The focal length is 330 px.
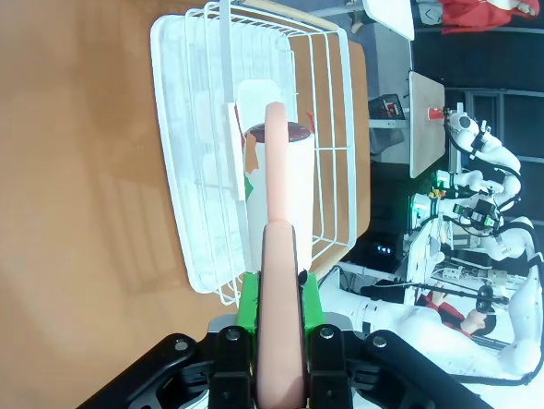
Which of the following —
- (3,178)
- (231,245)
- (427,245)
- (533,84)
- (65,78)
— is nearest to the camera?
(3,178)

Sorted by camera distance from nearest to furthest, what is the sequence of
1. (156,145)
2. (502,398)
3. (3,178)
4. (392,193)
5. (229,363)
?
(229,363) < (3,178) < (156,145) < (502,398) < (392,193)

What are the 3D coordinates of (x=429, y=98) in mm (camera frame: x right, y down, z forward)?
(1023, -692, 1936)

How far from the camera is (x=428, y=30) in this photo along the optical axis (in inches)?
153.11

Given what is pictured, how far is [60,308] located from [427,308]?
0.923 metres

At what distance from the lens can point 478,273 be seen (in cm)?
417.1

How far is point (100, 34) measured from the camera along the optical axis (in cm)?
33.6

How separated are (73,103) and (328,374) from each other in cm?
38.1

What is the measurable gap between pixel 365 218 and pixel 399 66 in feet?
11.831

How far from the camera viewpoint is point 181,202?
46.5cm

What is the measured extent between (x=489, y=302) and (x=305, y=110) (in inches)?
66.56

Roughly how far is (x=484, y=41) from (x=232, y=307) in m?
4.691

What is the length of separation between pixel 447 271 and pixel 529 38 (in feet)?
11.101

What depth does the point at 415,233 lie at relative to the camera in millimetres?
2006

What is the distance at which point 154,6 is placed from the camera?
0.386 metres

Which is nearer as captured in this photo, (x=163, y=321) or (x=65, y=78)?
(x=65, y=78)

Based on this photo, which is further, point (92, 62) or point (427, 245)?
point (427, 245)

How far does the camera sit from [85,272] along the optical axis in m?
0.361

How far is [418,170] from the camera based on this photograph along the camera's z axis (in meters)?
1.849

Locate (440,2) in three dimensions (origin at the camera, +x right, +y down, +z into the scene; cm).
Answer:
(133.3, -160.6, 206.9)

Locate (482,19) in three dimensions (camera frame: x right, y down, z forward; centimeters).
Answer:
(166.8, -146.5, 198.0)

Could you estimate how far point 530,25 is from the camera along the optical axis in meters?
2.897

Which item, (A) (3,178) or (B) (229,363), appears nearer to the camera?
(B) (229,363)
